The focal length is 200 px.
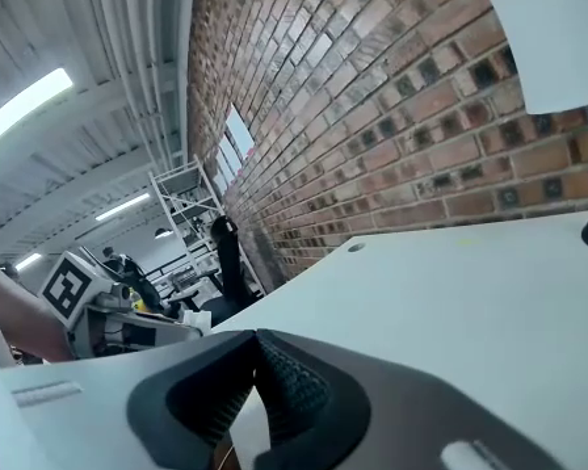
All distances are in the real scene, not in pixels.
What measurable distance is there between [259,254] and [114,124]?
2661 millimetres

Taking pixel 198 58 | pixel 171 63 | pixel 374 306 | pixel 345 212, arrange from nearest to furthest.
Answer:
pixel 374 306, pixel 345 212, pixel 198 58, pixel 171 63

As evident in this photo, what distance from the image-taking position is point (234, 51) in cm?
71.9

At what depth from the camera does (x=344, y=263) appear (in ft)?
1.870

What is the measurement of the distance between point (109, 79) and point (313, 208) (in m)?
2.439

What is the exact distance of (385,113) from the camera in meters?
0.451

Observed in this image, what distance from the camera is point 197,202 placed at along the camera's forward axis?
210.3 centimetres

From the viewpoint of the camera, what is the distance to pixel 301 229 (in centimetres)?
105.8

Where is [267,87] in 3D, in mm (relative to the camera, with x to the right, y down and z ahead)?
(-90, -622, 710)

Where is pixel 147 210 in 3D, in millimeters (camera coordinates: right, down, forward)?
(-3187, -545, 3562)

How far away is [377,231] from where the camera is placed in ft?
2.176

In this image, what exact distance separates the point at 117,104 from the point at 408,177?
249.8 centimetres

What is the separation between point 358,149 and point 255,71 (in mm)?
592

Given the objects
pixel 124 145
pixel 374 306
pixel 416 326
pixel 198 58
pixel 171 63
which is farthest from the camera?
pixel 124 145

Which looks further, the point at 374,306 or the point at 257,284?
the point at 257,284

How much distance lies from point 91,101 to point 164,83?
800 millimetres

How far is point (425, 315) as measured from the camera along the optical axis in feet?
0.844

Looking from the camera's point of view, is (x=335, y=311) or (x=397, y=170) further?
(x=397, y=170)

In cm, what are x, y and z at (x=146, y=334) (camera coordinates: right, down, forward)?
(-14.7, 10.4, 15.3)

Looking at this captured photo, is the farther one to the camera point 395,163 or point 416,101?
point 395,163

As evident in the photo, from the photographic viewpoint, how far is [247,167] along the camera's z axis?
4.011 ft

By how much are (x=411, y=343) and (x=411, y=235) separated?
1.196 feet

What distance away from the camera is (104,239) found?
3.038 metres
